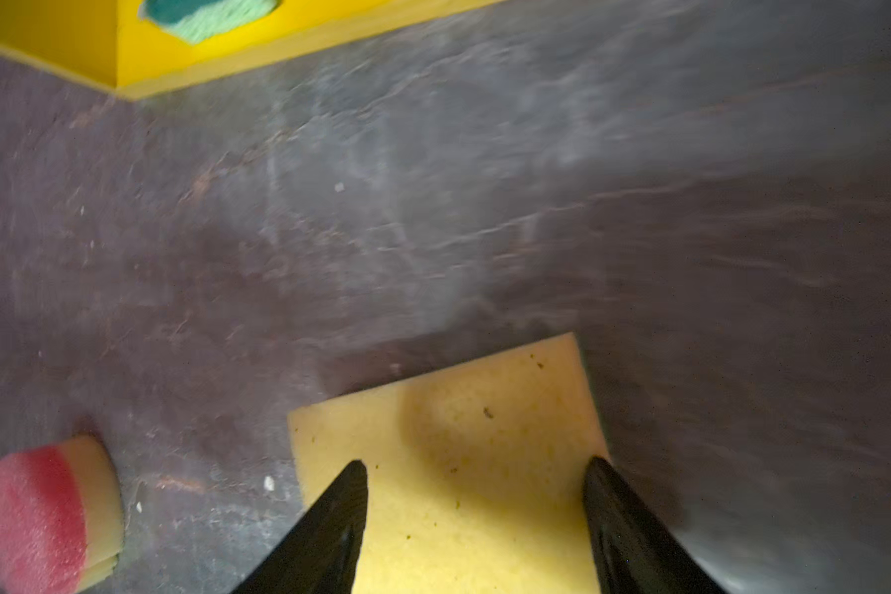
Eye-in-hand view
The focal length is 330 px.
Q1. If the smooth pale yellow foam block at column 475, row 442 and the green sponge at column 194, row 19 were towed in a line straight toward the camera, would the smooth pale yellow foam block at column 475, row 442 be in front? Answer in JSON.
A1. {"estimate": "yes"}

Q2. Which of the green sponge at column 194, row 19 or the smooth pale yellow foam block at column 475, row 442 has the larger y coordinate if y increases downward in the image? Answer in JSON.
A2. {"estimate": "the smooth pale yellow foam block"}

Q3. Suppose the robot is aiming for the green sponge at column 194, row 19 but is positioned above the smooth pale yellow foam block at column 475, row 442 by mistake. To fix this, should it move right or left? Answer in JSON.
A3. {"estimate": "left"}

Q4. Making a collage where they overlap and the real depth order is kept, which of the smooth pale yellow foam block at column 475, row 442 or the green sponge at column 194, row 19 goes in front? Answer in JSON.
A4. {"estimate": "the smooth pale yellow foam block"}

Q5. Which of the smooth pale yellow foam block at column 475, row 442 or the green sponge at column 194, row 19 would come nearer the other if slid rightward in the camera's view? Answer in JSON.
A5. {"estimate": "the green sponge"}

